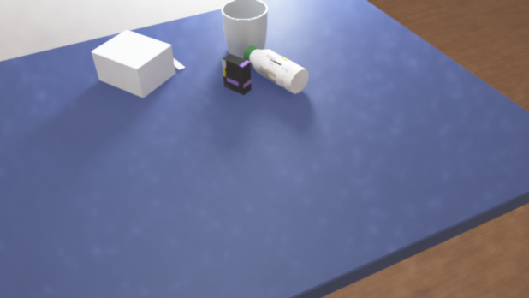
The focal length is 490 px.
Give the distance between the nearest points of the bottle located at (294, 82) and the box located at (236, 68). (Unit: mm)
31
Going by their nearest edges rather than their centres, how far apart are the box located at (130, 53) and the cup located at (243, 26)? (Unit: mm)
107
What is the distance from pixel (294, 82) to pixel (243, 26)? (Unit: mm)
145
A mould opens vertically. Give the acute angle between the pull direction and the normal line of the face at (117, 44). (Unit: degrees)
0
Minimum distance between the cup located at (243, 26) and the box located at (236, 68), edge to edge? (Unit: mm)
68
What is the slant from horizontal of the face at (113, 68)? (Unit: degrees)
90
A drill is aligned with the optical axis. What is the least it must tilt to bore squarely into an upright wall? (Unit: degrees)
42
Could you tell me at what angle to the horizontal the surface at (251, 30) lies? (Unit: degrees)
88
